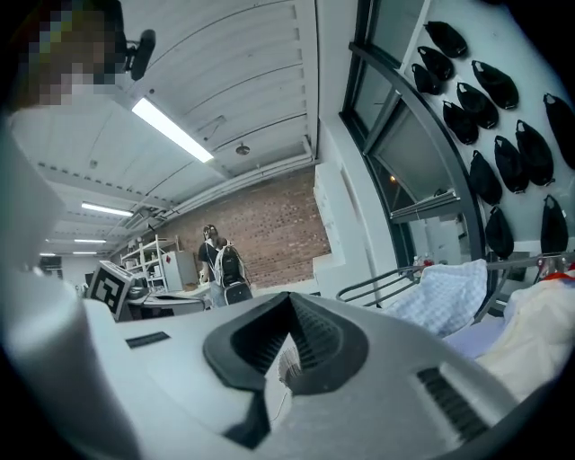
Along the camera's viewing axis, pixel x=314, y=278 is 243 cm out.
In terms of distance to the camera, between pixel x=269, y=229 and pixel x=241, y=128 the larger belongs to pixel x=269, y=229.
Pixel x=372, y=176 has a depth from the camera of 133 cm.
The z-distance from the camera to pixel x=413, y=234 is 117 cm.
Measured from the camera, pixel x=281, y=208 is 264 cm away.
